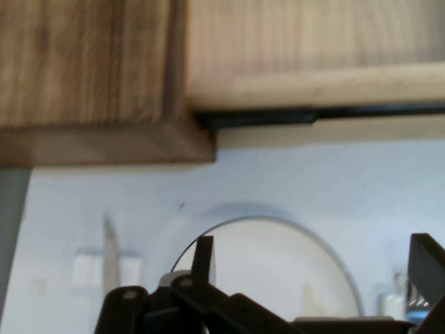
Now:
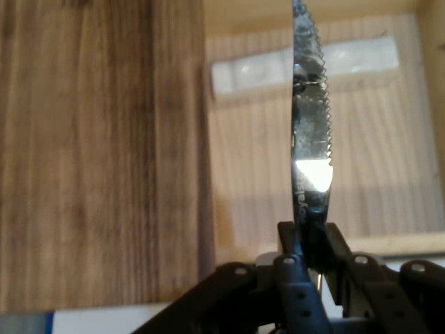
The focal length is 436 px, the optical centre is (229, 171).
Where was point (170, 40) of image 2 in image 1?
out of view
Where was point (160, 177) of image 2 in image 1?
out of view
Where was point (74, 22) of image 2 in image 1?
out of view
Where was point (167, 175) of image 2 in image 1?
out of view
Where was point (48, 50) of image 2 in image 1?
out of view
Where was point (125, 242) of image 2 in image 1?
[87, 62]
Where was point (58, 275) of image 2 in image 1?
[15, 94]
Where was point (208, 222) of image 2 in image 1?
[177, 44]
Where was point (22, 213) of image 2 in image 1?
out of view
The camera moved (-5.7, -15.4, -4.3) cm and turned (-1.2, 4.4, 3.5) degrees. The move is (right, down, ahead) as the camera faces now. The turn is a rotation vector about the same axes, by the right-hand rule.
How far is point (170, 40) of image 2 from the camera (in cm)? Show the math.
In image 1: out of view, so can't triangulate
Depth ≈ 43.2 cm
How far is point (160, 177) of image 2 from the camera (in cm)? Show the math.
In image 1: out of view, so can't triangulate
Depth ≈ 40.3 cm
